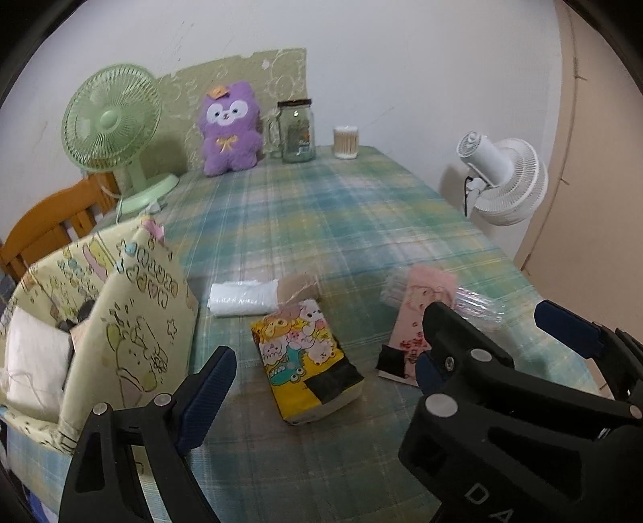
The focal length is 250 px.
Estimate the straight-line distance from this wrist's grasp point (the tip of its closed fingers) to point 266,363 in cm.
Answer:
3.9

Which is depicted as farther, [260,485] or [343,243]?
[343,243]

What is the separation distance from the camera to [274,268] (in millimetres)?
238

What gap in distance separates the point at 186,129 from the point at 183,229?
36.1cm

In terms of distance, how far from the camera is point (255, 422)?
0.13 m

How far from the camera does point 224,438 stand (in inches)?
4.91

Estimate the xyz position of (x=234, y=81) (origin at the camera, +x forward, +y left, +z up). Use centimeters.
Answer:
(40.7, 20.8, 46.6)

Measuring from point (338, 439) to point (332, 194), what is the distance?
1.048 feet

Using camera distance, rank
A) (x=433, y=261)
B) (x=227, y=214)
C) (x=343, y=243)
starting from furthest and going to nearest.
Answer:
(x=227, y=214) > (x=343, y=243) > (x=433, y=261)

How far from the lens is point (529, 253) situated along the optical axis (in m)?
0.91

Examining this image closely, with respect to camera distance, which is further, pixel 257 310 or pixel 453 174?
pixel 453 174

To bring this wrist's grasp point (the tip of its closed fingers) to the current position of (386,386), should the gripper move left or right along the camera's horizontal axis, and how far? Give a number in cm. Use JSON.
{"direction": "right", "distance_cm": 4.2}

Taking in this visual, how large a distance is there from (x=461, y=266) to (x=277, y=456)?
23.8cm

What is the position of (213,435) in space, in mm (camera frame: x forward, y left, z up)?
(125, 71, -99)

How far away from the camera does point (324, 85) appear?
46.2 cm

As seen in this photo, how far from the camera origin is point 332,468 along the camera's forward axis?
11.3cm

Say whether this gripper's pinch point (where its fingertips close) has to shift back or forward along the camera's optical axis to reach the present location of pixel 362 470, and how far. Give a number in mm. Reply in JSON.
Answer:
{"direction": "back", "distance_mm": 19}

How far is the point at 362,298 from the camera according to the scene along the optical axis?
207 mm

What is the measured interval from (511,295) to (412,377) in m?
0.15

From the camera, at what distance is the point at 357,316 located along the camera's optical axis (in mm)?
194

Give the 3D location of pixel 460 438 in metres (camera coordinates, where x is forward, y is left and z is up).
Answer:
(0.038, -0.028, -0.033)

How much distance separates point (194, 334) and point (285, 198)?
0.24 metres

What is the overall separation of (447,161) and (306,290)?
2.419 feet

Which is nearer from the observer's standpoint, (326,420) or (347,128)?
(326,420)

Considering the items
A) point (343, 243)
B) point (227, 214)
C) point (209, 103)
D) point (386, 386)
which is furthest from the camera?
point (209, 103)

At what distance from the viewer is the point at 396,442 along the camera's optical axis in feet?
0.40

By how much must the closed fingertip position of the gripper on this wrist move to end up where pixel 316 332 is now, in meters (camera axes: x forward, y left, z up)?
(0.025, 0.005, 0.003)
